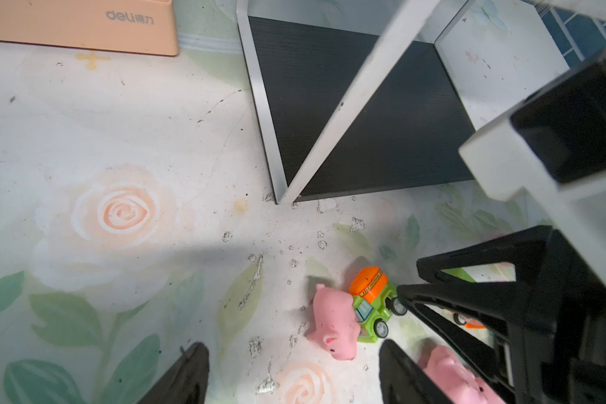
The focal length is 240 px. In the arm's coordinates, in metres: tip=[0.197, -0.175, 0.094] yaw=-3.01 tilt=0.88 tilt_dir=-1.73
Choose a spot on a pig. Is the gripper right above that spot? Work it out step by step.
Pig: at (337, 328)
Going straight down, the gripper lands at: (253, 328)
Offset right in the picture ≈ 0.051 m
Offset up in the picture ≈ 0.000 m
Picture right, in the arm's axes = (cos(yaw), sin(yaw)) = (cos(-3.01), sin(-3.01)) = (-0.991, -0.131)
Picture up, in the arm's axes = (-sin(yaw), cos(yaw)) = (0.131, -0.991)
Move = offset right · picture right + offset up · picture up = 0.051 · (-0.991, -0.131) + 0.000 · (0.131, -0.991) = (-0.051, -0.007) m
Goal = tip + move = (0.197, -0.175) + (-0.051, -0.007) = (0.146, -0.182) m
Distance to move = √((-0.051)² + (-0.007)²) = 0.051 m
Lined up (within 0.02 m)? 0.051 ≥ 0.02, so no
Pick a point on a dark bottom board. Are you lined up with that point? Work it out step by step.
Dark bottom board: at (397, 149)
Going straight down, the gripper lands at: (253, 328)
Offset right in the picture ≈ 0.141 m
Offset up in the picture ≈ 0.157 m
Picture right, in the arm's axes = (cos(yaw), sin(yaw)) = (cos(-3.01), sin(-3.01)) = (-0.991, -0.131)
Picture up, in the arm's axes = (-sin(yaw), cos(yaw)) = (0.131, -0.991)
Move = offset right · picture right + offset up · picture up = 0.141 · (-0.991, -0.131) + 0.157 · (0.131, -0.991) = (-0.119, -0.174) m
Goal = tip + move = (0.197, -0.175) + (-0.119, -0.174) = (0.078, -0.349) m
Distance to move = √((-0.119)² + (-0.174)²) = 0.211 m
Lined up (within 0.02 m)? 0.211 ≥ 0.02, so no
